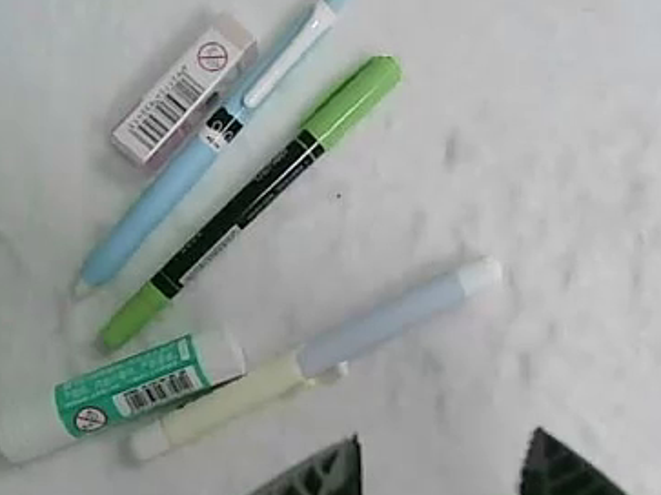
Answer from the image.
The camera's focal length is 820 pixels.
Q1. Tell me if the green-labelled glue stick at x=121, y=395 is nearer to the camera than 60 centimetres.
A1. yes

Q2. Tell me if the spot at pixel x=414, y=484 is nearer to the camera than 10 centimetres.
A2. no

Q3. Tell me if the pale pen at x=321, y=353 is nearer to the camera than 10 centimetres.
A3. no

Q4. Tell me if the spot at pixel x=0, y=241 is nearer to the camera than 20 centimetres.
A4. no

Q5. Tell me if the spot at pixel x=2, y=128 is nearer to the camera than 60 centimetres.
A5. yes

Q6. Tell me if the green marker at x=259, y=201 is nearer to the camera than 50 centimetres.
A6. yes

